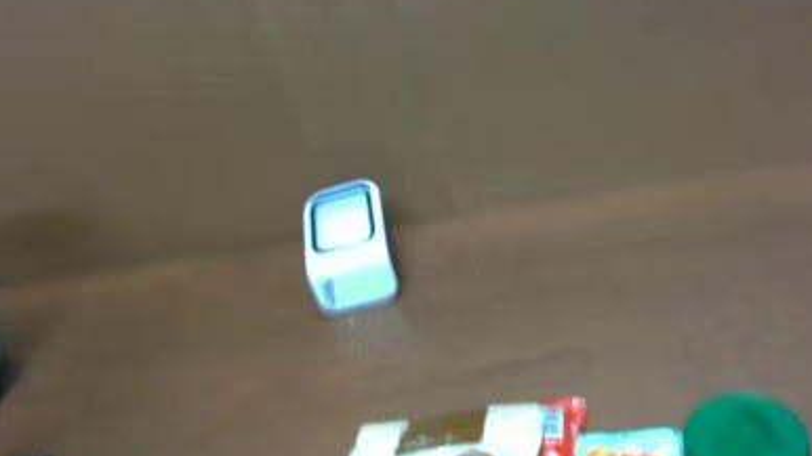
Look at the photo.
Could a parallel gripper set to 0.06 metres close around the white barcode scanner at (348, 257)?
no
